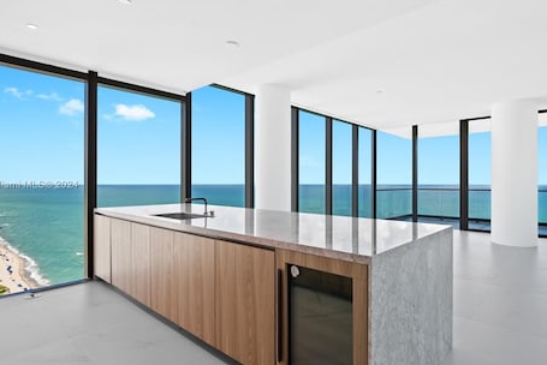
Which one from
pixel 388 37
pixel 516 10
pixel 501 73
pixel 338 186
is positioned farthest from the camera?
pixel 338 186

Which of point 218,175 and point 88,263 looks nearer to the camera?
point 88,263

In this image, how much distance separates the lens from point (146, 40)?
3.16 meters

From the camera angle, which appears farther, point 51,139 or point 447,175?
point 51,139

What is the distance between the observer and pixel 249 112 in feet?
17.9

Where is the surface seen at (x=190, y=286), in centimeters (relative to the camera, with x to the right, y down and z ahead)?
(-55, 72, 229)

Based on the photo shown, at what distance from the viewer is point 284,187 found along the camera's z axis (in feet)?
15.4

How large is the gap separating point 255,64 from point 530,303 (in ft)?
12.1

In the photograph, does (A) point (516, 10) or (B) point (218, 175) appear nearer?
(A) point (516, 10)

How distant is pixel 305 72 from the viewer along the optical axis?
165 inches

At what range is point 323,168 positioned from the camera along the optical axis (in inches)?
264

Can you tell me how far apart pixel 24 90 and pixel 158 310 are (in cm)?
1131

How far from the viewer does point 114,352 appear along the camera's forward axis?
228 centimetres

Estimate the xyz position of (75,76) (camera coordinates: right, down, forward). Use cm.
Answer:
(-223, -121, 398)

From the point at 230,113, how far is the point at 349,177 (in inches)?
207

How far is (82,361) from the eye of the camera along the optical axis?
2181 millimetres

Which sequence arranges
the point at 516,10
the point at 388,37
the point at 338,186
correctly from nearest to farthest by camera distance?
the point at 516,10 < the point at 388,37 < the point at 338,186

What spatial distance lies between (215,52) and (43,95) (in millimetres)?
10616

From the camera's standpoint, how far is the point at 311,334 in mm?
1524

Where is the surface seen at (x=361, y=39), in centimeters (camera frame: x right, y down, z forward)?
(90, -144, 316)

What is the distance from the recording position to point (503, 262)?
4273 millimetres

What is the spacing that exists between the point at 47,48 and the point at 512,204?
7.11 metres

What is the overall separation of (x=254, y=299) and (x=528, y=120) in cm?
621
